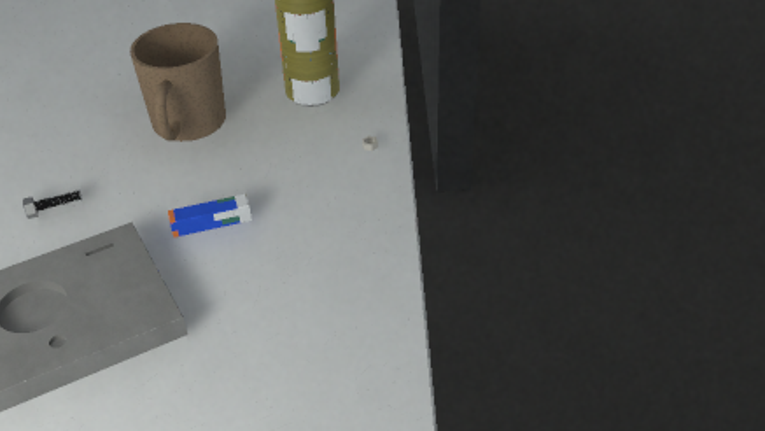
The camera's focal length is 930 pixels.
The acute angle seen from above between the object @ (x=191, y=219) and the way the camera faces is 74°.
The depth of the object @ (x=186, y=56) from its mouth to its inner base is 0.076 m.
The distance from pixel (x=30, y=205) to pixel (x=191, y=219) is 0.142 m.
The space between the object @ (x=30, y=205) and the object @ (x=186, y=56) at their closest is 0.084 m.
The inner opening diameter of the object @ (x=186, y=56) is 0.071 m.
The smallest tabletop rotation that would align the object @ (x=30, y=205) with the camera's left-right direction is 22°.
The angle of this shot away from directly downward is 48°.
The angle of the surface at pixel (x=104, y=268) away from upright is 90°.
